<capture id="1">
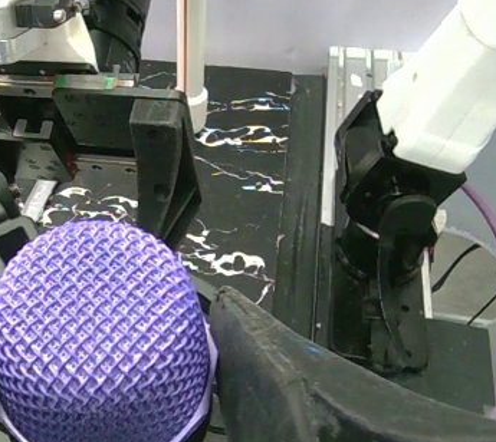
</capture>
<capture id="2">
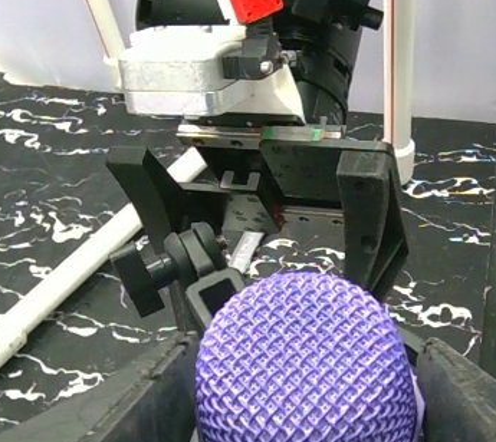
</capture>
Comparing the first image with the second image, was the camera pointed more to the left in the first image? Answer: no
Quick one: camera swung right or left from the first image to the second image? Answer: left
